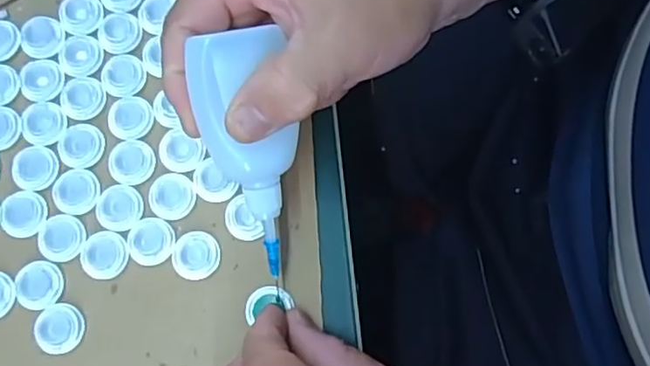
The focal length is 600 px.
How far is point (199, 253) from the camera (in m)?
0.29
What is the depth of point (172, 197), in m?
0.29
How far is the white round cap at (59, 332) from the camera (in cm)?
28.5
